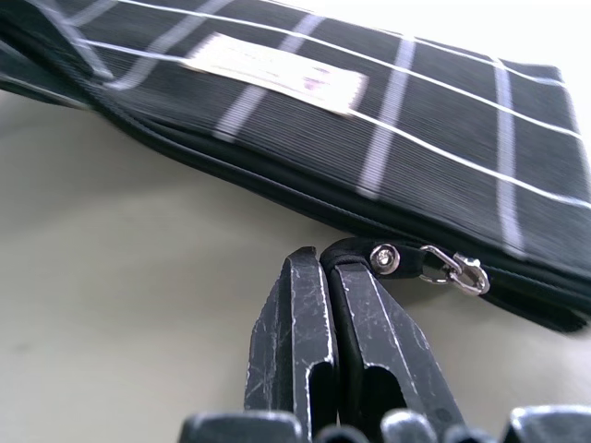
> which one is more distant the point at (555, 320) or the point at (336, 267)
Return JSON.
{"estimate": "point at (555, 320)"}
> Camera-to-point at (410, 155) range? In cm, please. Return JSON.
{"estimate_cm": 11.3}
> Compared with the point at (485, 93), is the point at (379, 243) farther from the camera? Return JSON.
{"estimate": false}
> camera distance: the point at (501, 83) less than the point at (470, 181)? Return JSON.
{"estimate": false}
